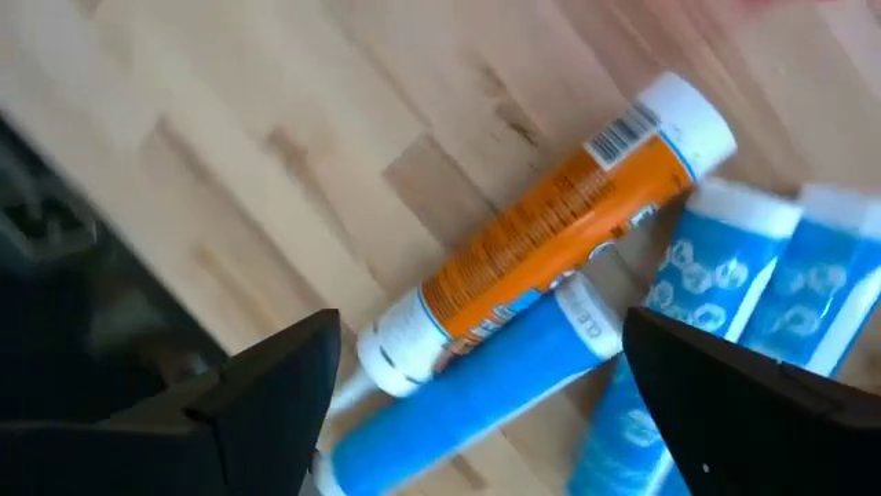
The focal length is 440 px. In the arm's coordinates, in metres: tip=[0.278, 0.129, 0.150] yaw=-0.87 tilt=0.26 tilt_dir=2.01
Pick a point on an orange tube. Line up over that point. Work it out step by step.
Orange tube: pixel (551, 262)
Going straight down, the gripper lands at: (528, 221)
Error right in the picture ≈ 0.012 m
Error up in the picture ≈ -0.019 m
Picture right, in the arm's axes = (cos(yaw), sin(yaw)) = (cos(-0.87), sin(-0.87)) = (0.645, -0.764)
Picture up, in the arm's axes = (-sin(yaw), cos(yaw)) = (0.764, 0.645)
Move = error right · picture right + error up · picture up = 0.012 · (0.645, -0.764) + (-0.019) · (0.764, 0.645) = (-0.007, -0.021) m
New position = tip + move = (0.278, 0.129) + (-0.007, -0.021) = (0.271, 0.108) m
Length of the move = √((-0.007)² + (-0.021)²) = 0.022 m
Lined up before moving (within 0.02 m)? 0.022 ≥ 0.02, so no
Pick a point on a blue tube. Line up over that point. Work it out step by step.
Blue tube: pixel (468, 400)
Going straight down, the gripper lands at: (528, 221)
Error right in the picture ≈ -0.027 m
Error up in the picture ≈ -0.102 m
Picture right, in the arm's axes = (cos(yaw), sin(yaw)) = (cos(-0.87), sin(-0.87)) = (0.645, -0.764)
Picture up, in the arm's axes = (-sin(yaw), cos(yaw)) = (0.764, 0.645)
Move = error right · picture right + error up · picture up = -0.027 · (0.645, -0.764) + (-0.102) · (0.764, 0.645) = (-0.095, -0.045) m
New position = tip + move = (0.278, 0.129) + (-0.095, -0.045) = (0.183, 0.084) m
Length of the move = √((-0.095)² + (-0.045)²) = 0.105 m
Lined up before moving (within 0.02 m)? 0.105 ≥ 0.02, so no
